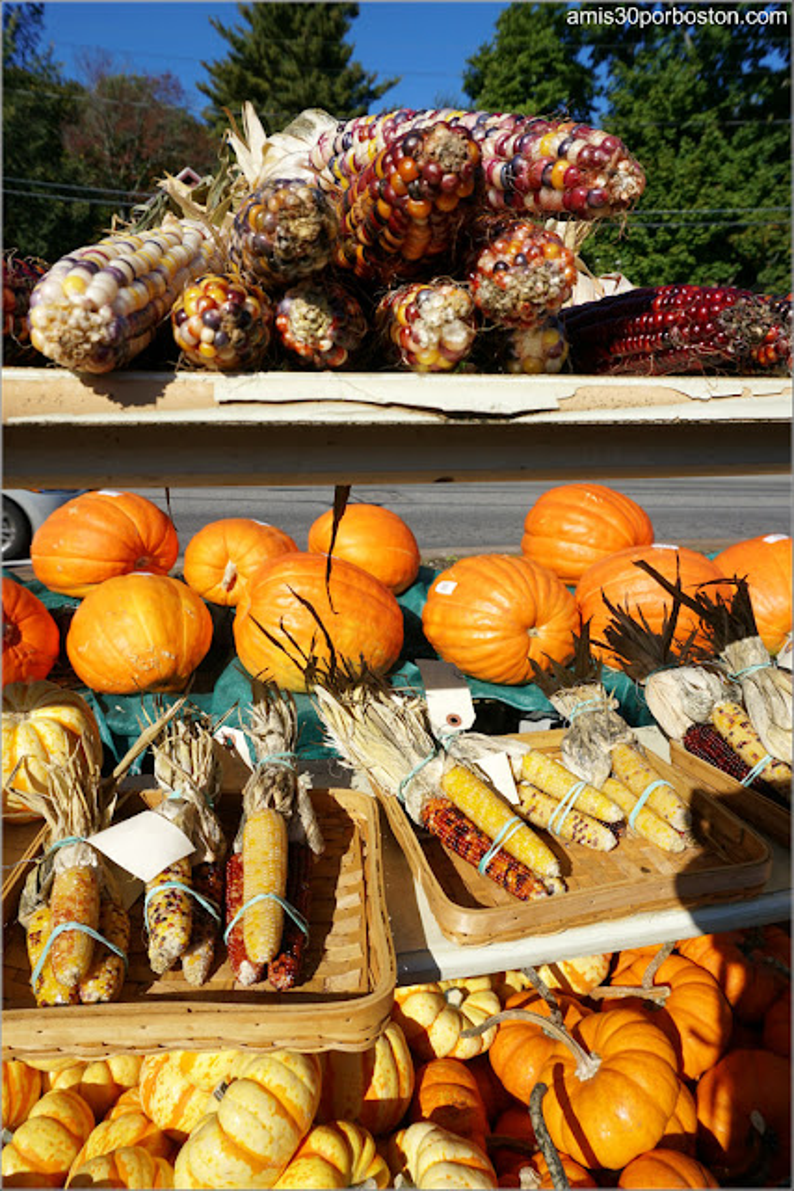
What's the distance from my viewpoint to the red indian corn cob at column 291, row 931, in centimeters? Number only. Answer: 68.8
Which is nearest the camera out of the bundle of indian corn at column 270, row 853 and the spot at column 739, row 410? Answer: spot at column 739, row 410
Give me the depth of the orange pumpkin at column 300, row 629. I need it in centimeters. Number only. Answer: 116.7
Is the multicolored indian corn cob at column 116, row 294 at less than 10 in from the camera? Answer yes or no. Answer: No
